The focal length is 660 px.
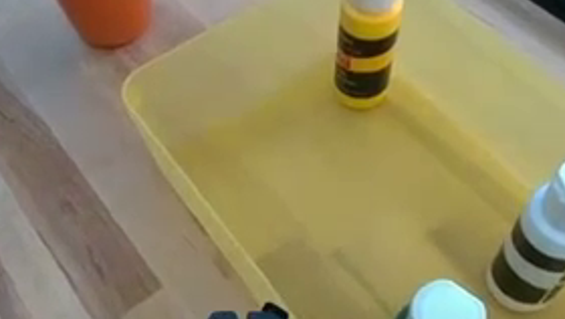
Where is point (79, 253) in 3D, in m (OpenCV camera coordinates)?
(-0.122, 0.056, 0.377)

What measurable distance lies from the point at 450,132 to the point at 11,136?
286 mm

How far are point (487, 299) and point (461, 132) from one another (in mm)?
110

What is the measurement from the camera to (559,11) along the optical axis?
472 mm

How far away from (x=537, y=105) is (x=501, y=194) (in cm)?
5.5

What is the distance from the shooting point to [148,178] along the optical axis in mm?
408

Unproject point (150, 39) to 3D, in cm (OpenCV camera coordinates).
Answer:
(-9.7, -8.7, 47.8)

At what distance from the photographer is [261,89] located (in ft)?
1.44

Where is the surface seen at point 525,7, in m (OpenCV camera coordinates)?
(0.162, -0.102, 0.484)

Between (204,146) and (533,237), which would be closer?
(533,237)

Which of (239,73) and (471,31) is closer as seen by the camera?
(471,31)

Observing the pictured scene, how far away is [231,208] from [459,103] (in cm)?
15.4

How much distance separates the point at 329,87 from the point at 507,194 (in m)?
0.13

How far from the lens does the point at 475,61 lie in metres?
0.40

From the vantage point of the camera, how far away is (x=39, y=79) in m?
0.46

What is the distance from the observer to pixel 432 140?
420 millimetres

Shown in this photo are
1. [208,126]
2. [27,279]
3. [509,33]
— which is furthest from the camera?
[509,33]

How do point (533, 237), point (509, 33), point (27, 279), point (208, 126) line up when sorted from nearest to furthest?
1. point (533, 237)
2. point (27, 279)
3. point (208, 126)
4. point (509, 33)

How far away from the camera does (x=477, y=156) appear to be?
413 mm

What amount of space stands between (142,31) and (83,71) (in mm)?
51

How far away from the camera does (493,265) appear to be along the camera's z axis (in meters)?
0.36

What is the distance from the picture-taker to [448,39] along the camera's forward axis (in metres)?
0.41
